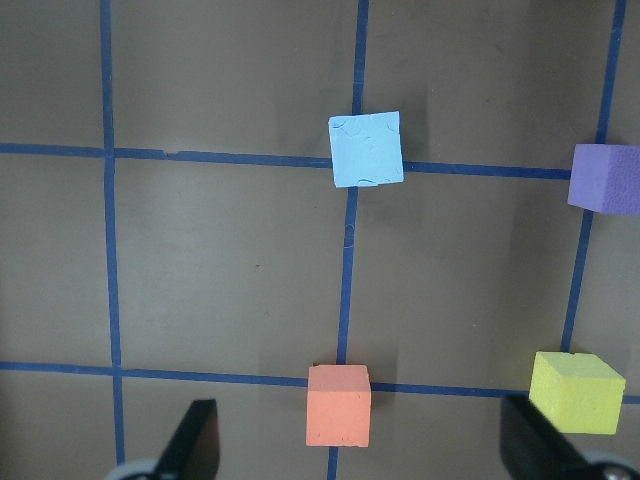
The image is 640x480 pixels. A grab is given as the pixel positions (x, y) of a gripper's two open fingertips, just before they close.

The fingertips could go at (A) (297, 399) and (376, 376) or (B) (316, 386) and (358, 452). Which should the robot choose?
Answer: A

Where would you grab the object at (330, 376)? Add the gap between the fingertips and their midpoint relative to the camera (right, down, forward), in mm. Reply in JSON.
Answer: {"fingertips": [[299, 401], [377, 403]], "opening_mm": 81, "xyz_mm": [17, 167, 479]}

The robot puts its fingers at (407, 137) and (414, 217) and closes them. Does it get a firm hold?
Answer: No

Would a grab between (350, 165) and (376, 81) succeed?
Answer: No

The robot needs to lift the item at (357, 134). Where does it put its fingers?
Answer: [[320, 153], [408, 146]]

